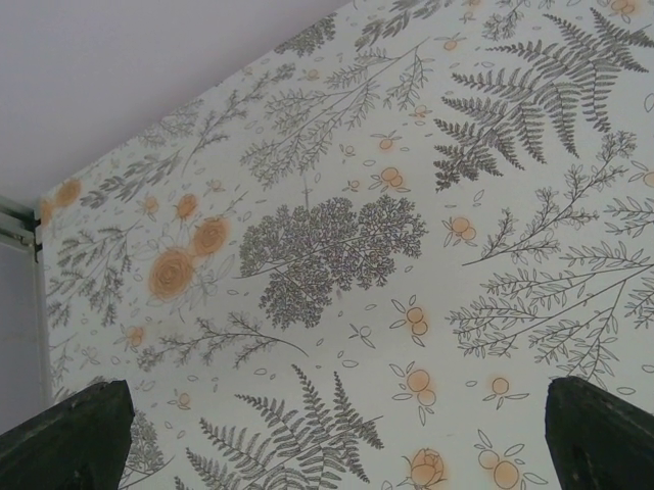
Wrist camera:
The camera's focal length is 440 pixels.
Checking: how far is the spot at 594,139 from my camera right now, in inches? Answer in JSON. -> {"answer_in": 10.1}
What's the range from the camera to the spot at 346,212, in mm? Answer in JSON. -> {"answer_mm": 297}
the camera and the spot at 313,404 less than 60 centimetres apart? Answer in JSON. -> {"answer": true}
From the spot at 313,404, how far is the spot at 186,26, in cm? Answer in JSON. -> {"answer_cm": 30.4}
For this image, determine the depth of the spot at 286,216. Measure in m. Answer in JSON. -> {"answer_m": 0.314}
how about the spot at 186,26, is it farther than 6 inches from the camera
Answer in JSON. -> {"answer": true}
